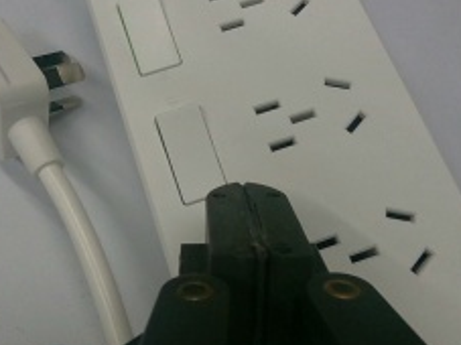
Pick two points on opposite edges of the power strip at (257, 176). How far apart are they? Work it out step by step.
Physical span ≈ 8.4 cm
Edge pixels: (158, 228), (409, 98)
Span in the image = √((409 - 158)² + (228 - 98)²) = 283 px
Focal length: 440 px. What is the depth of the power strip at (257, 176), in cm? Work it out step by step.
Distance from the camera = focal length × physical span / span in the image = 440 × 8.4 / 283 = 13.1 cm
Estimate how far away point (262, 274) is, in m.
0.078
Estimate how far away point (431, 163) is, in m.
0.126
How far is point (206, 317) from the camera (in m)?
0.066
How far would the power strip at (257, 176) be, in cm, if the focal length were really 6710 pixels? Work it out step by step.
Distance from the camera = focal length × physical span / span in the image = 6710 × 8.4 / 283 = 199.2 cm
